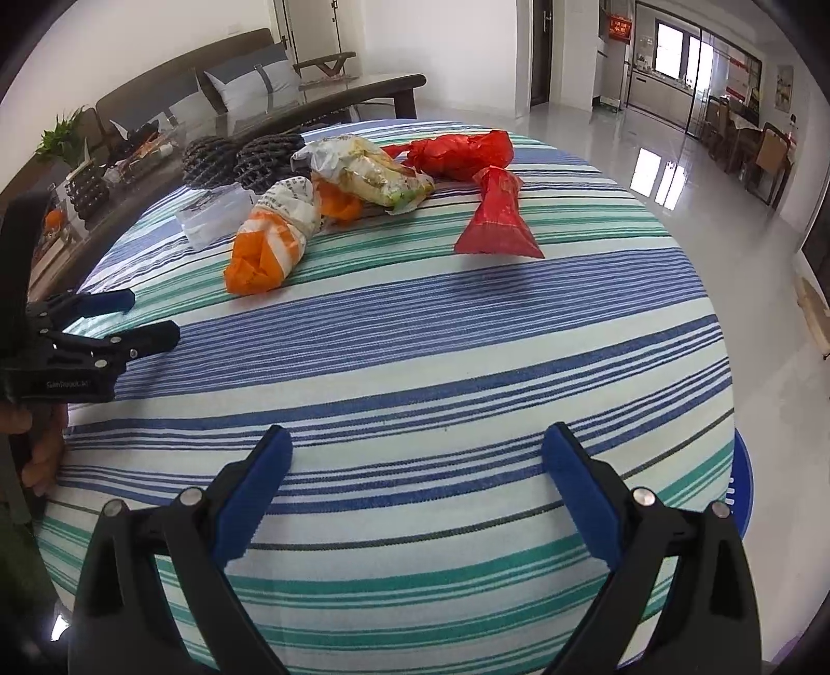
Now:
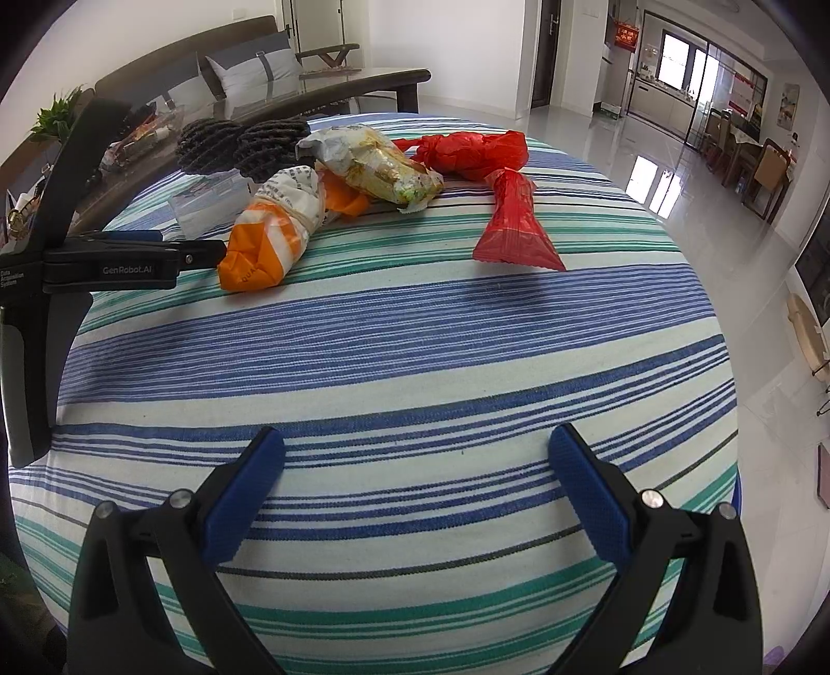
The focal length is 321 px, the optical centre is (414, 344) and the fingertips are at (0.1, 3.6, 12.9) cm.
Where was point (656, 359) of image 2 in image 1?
[643, 339]
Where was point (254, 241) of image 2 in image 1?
[256, 248]
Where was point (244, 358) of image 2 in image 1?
[248, 353]
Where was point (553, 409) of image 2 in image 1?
[534, 389]
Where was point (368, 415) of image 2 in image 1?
[359, 398]
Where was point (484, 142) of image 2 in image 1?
[470, 143]
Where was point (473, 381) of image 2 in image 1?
[457, 365]
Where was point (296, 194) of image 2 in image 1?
[293, 203]
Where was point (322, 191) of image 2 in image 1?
[317, 198]
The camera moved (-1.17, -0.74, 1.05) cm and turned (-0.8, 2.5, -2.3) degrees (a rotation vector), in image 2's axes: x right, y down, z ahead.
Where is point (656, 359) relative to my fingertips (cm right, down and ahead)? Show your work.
Same point in image 1: (643, 339)
Lens distortion: too large to triangulate
Depth by eye ≈ 13.1 cm
Right of the camera ≈ 12.5 cm
Down from the camera ≈ 0.7 cm
Offset = (right, down, depth) − fingertips = (12.5, 0.7, 13.1) − (0.1, 3.6, 12.9) = (12.4, -2.9, 0.2) cm
Between the fingers? no
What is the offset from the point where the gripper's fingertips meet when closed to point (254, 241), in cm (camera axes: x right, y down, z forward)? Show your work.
Same point in image 1: (256, 248)
Lens distortion: too large to triangulate
Depth by eye ≈ 14.2 cm
Right of the camera ≈ -8.1 cm
Down from the camera ≈ -5.2 cm
Offset = (right, down, depth) − fingertips = (-8.1, -5.2, 14.2) − (0.1, 3.6, 12.9) = (-8.2, -8.8, 1.3) cm
Between the fingers? no
